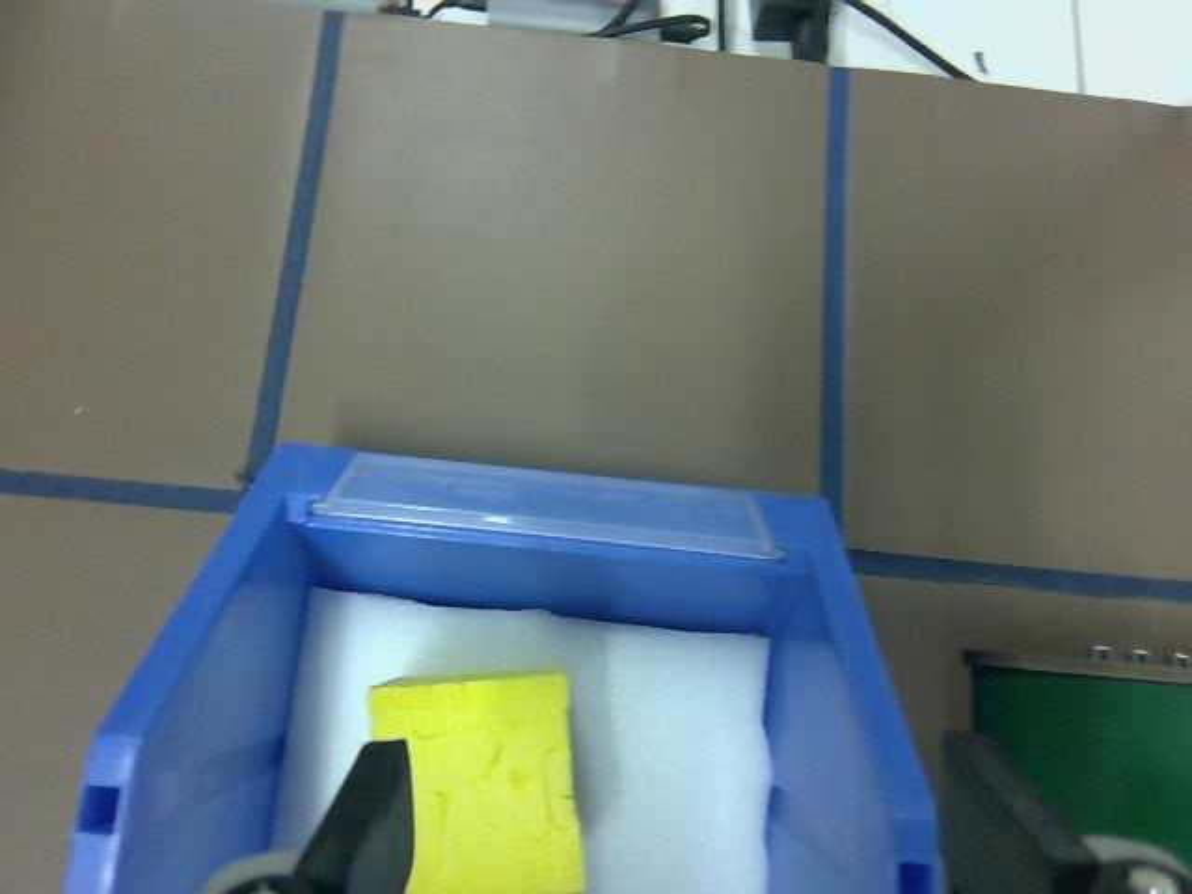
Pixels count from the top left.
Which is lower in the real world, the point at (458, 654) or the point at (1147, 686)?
It's the point at (458, 654).

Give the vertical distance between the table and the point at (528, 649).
Its height is 0.033m.

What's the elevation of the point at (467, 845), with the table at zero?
It's 0.093m up.

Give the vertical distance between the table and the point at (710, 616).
It's 0.035m up.

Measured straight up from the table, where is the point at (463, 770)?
It's 0.094m up.

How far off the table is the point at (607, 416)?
Its height is 0.000m.

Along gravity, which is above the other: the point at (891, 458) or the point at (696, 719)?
The point at (696, 719) is higher.

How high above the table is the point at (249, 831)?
It's 0.053m up.

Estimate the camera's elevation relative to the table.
It's 0.353m up.

